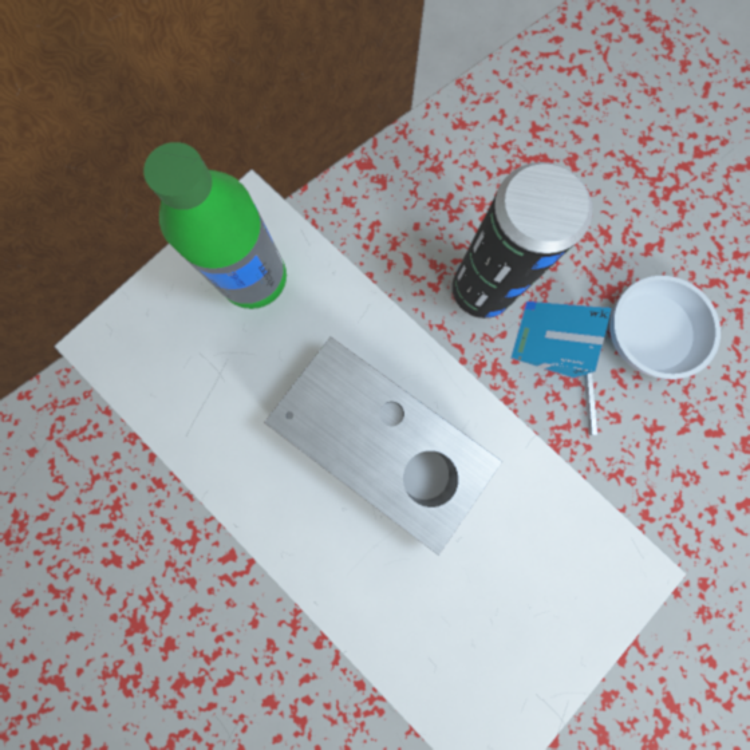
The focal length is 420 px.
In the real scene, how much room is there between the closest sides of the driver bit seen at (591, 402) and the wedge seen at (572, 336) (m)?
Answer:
Roughly 0.005 m
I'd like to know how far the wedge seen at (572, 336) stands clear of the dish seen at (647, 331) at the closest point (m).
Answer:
Roughly 0.011 m
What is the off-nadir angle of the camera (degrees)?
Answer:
Roughly 9 degrees
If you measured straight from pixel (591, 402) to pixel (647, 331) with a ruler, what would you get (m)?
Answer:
Roughly 0.080 m
